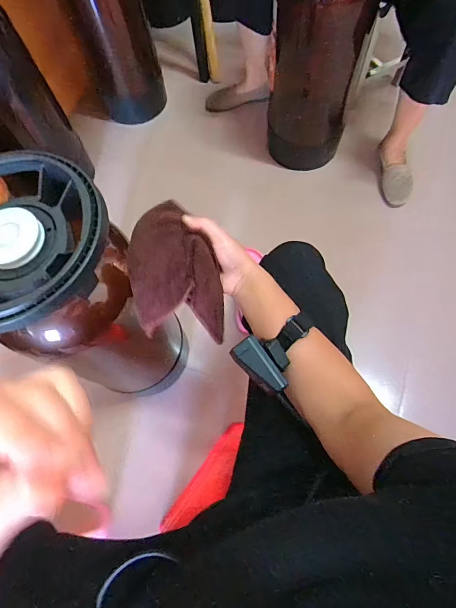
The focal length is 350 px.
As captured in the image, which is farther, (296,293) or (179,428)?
(179,428)

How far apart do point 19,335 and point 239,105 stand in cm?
114.3

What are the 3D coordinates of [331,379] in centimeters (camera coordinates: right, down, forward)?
(11.5, 8.4, 39.2)

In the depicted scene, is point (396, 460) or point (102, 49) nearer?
point (396, 460)

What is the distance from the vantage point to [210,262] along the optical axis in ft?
1.43

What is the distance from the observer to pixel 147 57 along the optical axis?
121.2 cm

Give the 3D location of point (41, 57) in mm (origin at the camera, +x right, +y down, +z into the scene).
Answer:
(-610, -806, 1147)

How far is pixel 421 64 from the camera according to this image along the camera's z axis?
92.5cm

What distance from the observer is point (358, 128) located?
128.0 cm

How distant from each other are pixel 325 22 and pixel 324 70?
0.11 m

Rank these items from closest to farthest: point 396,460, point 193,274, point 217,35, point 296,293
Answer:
point 396,460 → point 193,274 → point 296,293 → point 217,35

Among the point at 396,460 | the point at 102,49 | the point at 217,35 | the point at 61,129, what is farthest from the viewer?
the point at 217,35

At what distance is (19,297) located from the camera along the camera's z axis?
40.0 centimetres

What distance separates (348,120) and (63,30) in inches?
39.05

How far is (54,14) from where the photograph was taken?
1053 millimetres

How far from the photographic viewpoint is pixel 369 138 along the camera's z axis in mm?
1239

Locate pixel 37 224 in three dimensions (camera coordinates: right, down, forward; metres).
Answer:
(-0.224, -0.094, 0.414)

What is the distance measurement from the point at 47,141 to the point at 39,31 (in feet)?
1.37

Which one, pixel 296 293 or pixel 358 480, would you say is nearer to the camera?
pixel 358 480

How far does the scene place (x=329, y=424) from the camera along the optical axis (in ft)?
1.23

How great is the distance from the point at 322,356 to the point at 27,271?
13.98 inches

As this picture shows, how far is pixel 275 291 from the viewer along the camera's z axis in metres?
0.44

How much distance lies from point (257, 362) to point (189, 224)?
7.19 inches
